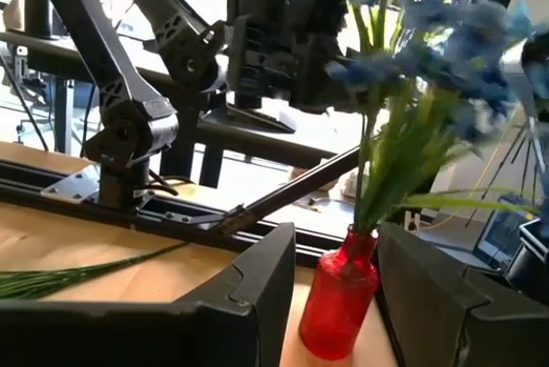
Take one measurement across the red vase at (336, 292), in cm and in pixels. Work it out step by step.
Physical size ≈ 5.4 cm
Edge pixels: (311, 285), (370, 303)
Size in pixels = √((370 - 311)² + (303 - 285)²) = 62 px
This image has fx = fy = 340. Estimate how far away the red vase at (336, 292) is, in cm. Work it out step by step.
Depth = focal length · physical size / size in pixels = 340 · 5.4 / 62 = 29.6 cm
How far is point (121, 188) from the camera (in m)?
0.42
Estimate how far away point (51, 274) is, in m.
0.32
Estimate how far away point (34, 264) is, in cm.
33.0
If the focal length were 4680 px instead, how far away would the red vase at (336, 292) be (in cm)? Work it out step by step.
Depth = focal length · physical size / size in pixels = 4680 · 5.4 / 62 = 407.6 cm
